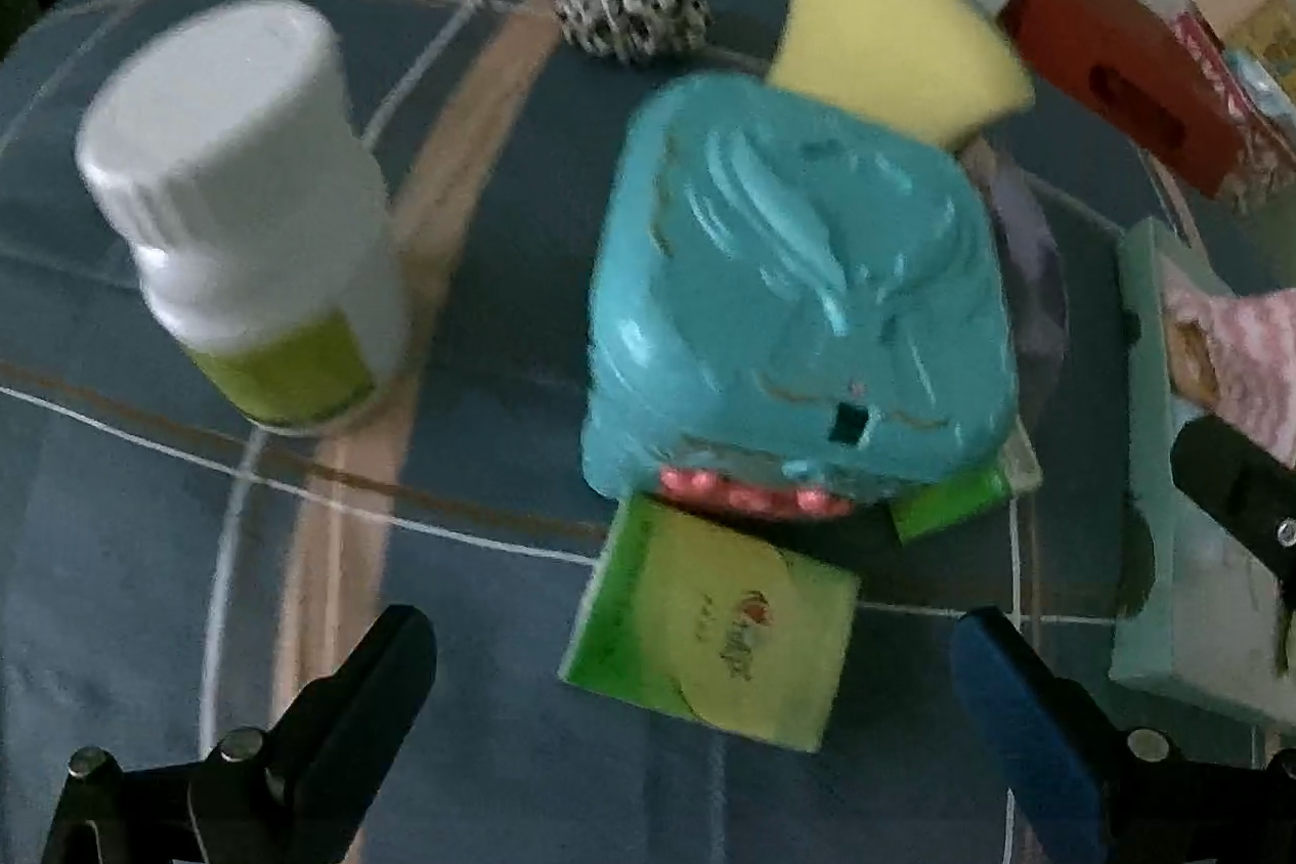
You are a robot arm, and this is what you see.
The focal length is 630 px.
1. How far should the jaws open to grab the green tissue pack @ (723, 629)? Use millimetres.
45 mm
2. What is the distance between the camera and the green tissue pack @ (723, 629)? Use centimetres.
13.8 cm
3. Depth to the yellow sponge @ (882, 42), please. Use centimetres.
13.6 cm
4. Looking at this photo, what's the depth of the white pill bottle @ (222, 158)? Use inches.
2.6 in
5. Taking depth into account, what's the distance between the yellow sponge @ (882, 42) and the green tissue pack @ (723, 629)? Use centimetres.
15.3 cm
